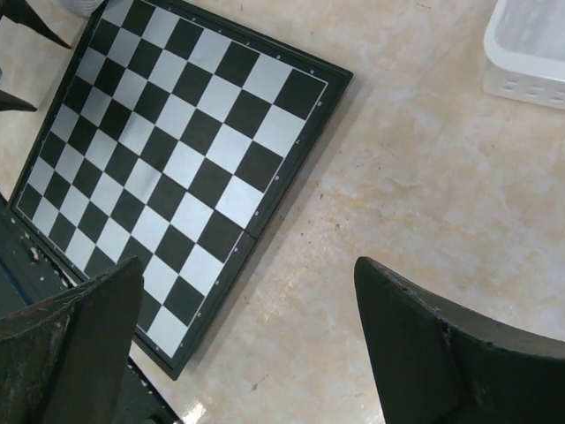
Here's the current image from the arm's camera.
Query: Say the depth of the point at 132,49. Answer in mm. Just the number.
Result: 407
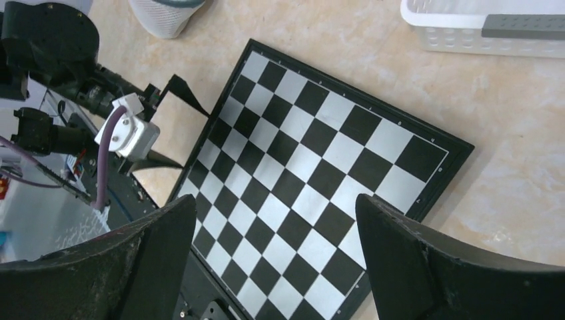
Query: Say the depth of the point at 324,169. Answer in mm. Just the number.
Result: 352
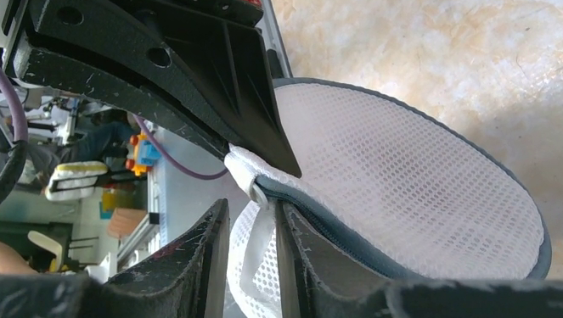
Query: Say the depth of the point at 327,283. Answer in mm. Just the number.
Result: 69
